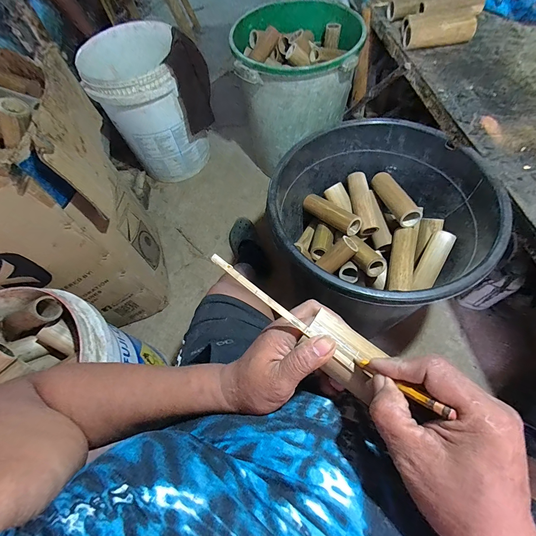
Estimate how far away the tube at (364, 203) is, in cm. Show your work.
Opposite edges: (354, 172), (369, 235)
Actual span across the line of sight ≈ 18.1 cm
Span in pixels = √((369 − 354)² + (235 − 172)²) = 65 px
Focal length ≈ 290 px
Depth = focal length × actual span / span in pixels = 290 × 18.1 / 65 = 80.8 cm
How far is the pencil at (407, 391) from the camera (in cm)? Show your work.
Opposite edges: (356, 360), (456, 417)
Actual span across the line of sight ≈ 8.5 cm
Span in pixels = √((456 − 356)² + (417 − 360)²) = 115 px
Depth = focal length × actual span / span in pixels = 290 × 8.5 / 115 = 21.4 cm
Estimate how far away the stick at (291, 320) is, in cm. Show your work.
Opposite edges: (211, 256), (354, 368)
Actual span across the line of sight ≈ 16.3 cm
Span in pixels = √((354 − 211)² + (368 − 256)²) = 182 px
Depth = focal length × actual span / span in pixels = 290 × 16.3 / 182 = 26.0 cm
